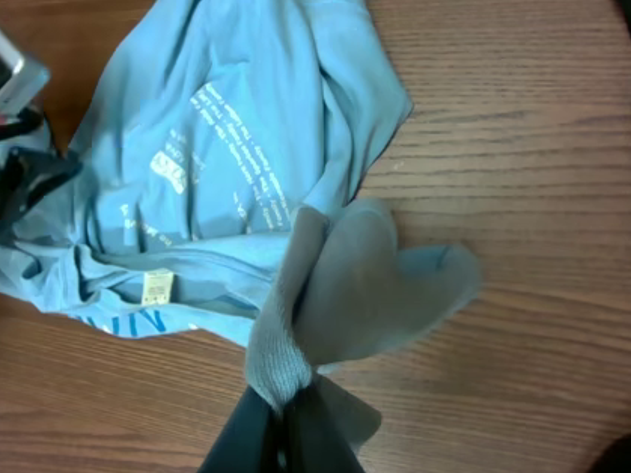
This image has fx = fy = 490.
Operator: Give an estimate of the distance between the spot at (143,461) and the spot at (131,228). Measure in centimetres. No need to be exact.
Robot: Approx. 20 centimetres.
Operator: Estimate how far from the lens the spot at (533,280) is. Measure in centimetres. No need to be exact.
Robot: Approx. 34 centimetres.
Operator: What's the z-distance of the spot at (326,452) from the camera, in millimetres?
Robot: Approx. 64 millimetres.
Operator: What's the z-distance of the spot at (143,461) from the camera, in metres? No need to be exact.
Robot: Approx. 0.42 metres.
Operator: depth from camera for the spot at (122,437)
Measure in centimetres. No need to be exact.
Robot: Approx. 42 centimetres.
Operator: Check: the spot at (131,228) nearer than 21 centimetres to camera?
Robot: No.
